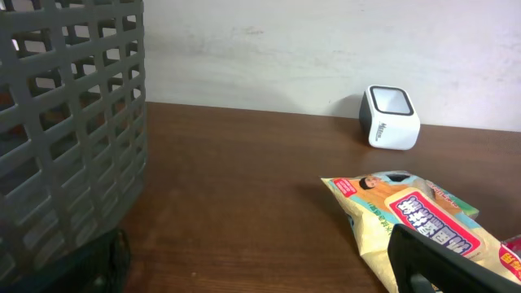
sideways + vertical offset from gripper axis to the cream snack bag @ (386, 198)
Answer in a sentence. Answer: Move 14.8 cm right and 11.9 cm down.
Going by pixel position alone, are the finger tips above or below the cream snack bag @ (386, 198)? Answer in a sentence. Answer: The finger tips appear below the cream snack bag @ (386, 198) in the shot.
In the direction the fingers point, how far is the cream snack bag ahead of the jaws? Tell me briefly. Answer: 18.1 cm ahead.
